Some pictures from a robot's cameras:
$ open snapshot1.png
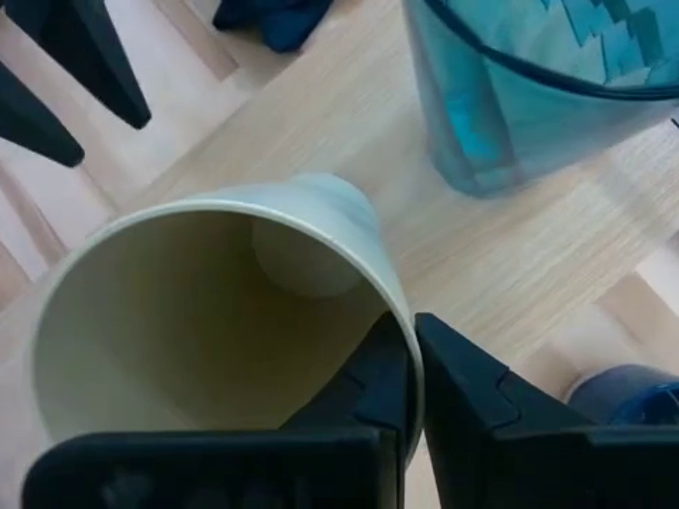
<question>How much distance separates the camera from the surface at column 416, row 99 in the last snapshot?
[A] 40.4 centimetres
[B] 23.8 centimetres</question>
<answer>B</answer>
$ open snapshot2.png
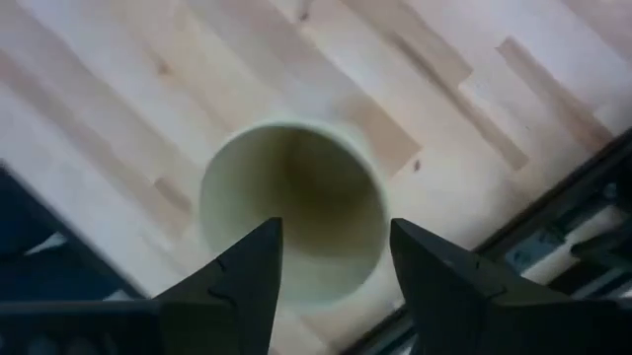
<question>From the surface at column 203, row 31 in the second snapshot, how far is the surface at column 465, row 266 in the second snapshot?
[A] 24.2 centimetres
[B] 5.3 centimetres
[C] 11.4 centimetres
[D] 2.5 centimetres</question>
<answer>A</answer>
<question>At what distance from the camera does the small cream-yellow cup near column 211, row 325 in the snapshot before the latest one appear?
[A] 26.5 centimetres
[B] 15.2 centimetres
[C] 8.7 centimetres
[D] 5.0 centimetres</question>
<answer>B</answer>
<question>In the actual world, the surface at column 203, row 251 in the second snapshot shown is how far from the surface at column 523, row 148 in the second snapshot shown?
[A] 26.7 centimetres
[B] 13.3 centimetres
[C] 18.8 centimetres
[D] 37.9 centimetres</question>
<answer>A</answer>
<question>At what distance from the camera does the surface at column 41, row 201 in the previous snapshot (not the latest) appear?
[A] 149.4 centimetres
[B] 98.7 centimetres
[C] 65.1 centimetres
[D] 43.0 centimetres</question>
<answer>D</answer>
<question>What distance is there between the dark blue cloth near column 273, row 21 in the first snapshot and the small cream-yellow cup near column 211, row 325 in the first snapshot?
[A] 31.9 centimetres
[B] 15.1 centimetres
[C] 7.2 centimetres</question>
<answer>A</answer>
